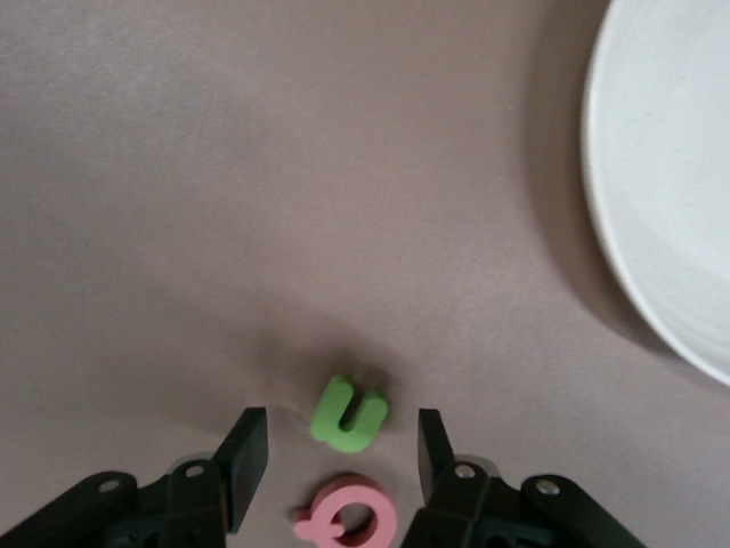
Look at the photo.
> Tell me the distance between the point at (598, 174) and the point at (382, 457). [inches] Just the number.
5.0
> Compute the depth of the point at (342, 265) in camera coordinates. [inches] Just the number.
6.3
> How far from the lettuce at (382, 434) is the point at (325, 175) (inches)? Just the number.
not in the image
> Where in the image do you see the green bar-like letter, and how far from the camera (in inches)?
(348, 411), 6.6 inches
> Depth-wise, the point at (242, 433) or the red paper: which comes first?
not found
